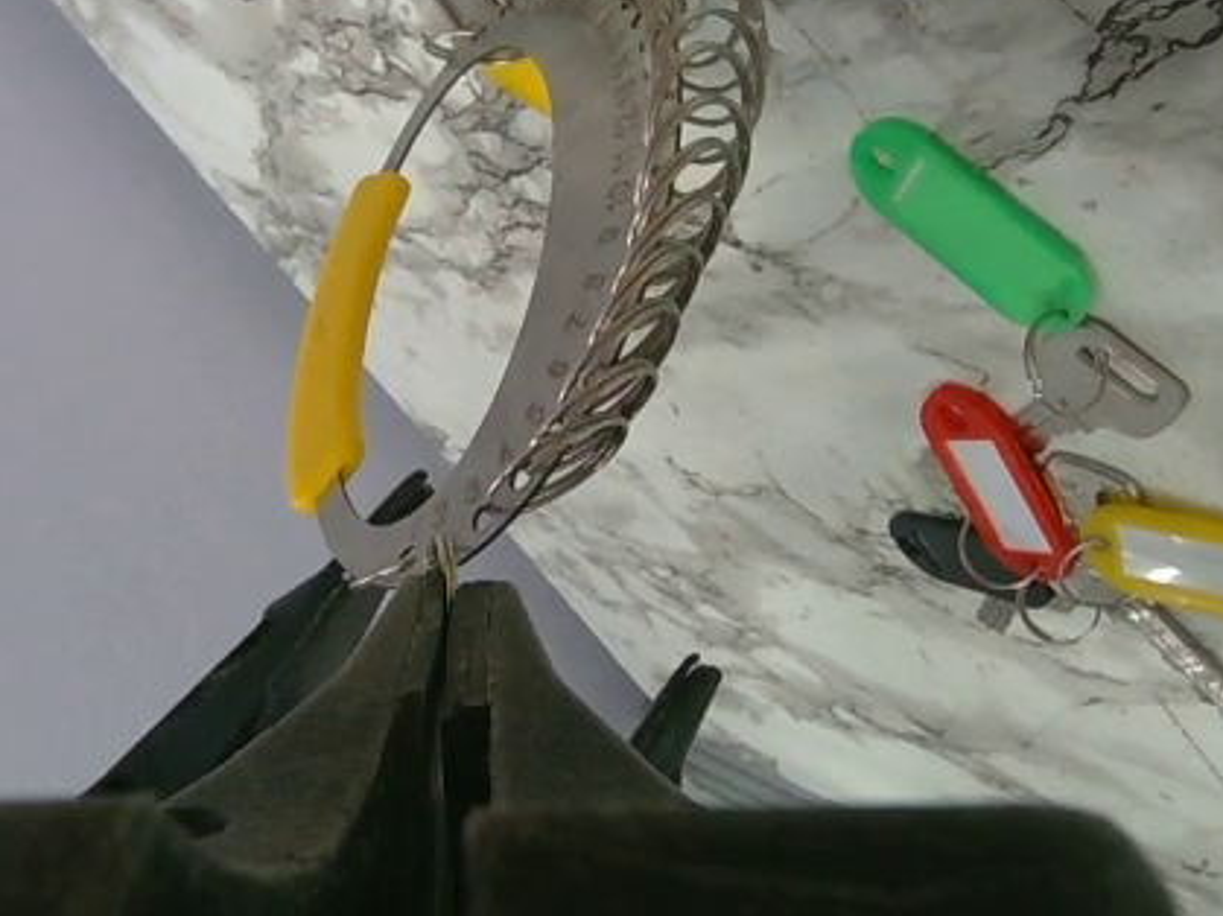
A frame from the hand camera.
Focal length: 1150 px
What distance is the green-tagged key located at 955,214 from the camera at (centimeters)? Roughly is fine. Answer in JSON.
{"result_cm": 19}

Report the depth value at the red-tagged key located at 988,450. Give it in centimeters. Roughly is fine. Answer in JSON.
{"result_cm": 23}

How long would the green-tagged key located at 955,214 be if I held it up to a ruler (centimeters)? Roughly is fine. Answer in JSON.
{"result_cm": 5}

